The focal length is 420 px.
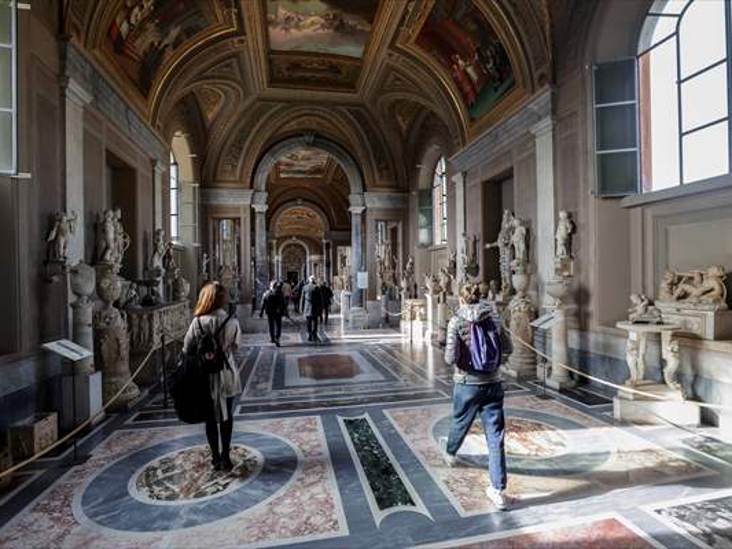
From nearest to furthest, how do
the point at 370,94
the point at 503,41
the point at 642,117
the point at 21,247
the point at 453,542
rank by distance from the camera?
the point at 453,542, the point at 21,247, the point at 642,117, the point at 503,41, the point at 370,94

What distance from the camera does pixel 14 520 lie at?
3.25 metres

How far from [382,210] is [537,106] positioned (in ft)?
30.8

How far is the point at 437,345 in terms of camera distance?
11.1 metres

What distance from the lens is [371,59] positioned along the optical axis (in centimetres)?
1209

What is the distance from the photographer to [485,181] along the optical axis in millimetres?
11059

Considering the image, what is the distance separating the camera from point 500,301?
9309 mm

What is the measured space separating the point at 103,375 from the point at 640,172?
8.94m

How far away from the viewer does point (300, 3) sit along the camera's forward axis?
382 inches

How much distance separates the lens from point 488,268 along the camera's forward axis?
11.1 meters

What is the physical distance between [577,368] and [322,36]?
10.2 meters

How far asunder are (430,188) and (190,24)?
998 centimetres

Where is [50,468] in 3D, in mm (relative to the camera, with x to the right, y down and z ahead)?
(-3144, 1935, 4140)

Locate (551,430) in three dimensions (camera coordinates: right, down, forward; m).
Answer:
(2.21, 1.86, 4.97)

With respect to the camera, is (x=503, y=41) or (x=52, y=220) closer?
(x=52, y=220)

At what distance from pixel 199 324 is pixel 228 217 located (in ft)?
42.7

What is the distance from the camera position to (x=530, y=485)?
12.0 ft

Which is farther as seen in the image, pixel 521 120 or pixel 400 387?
pixel 521 120

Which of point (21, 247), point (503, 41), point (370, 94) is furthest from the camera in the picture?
point (370, 94)

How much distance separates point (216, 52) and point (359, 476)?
10.7m

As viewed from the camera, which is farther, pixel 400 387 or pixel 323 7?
pixel 323 7

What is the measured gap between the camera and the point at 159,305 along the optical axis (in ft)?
26.5

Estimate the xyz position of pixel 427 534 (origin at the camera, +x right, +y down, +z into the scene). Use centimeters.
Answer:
(44, 186, 298)
